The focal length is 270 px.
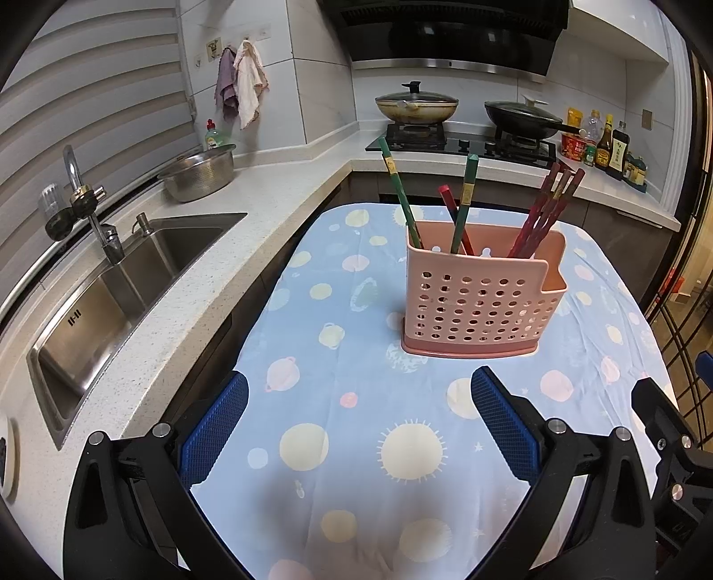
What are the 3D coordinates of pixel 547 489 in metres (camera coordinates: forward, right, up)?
(0.040, 0.045, -0.047)

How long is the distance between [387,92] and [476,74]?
439mm

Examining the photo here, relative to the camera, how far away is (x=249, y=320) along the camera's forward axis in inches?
16.55

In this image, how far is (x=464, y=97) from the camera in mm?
965

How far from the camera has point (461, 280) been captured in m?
0.238

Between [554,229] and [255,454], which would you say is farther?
[554,229]

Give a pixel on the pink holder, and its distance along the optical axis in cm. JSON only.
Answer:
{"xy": [481, 294], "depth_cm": 24.5}

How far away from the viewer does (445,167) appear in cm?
70.6

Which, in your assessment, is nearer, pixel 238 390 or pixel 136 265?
pixel 238 390

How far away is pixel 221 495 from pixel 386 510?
0.168m

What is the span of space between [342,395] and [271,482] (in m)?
0.126

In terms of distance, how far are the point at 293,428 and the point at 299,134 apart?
2.696ft

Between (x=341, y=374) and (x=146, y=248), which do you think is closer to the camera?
(x=341, y=374)

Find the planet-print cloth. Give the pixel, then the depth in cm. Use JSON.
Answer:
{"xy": [339, 446], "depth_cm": 24.3}

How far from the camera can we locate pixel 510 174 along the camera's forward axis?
2.146 ft

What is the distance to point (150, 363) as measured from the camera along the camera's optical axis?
25.5 cm

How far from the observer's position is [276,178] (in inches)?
27.74

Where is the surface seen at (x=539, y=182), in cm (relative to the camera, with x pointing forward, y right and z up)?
(63.4, 53.9, 31.5)

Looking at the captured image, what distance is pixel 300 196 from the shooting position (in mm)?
571
